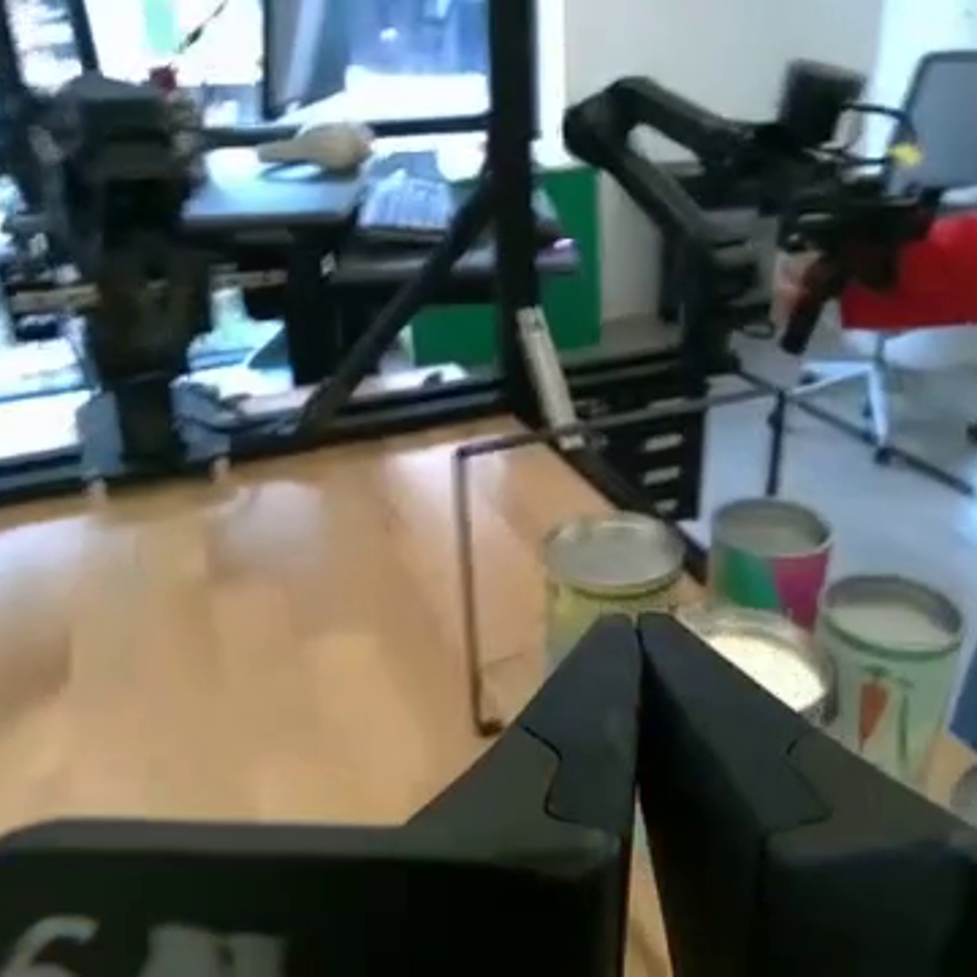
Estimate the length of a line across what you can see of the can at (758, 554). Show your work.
Real size ≈ 5.8 cm
Edge pixels: (713, 544), (827, 571)
Apparent size = √((827 - 713)² + (571 - 544)²) = 117 px
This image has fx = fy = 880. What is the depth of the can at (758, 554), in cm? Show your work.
Depth = focal length × real size / apparent size = 880 × 5.8 / 117 = 43.6 cm
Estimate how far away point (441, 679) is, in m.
0.561
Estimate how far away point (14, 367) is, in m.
2.967
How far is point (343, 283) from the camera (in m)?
1.236
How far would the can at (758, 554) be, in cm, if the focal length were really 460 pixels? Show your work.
Depth = focal length × real size / apparent size = 460 × 5.8 / 117 = 22.8 cm
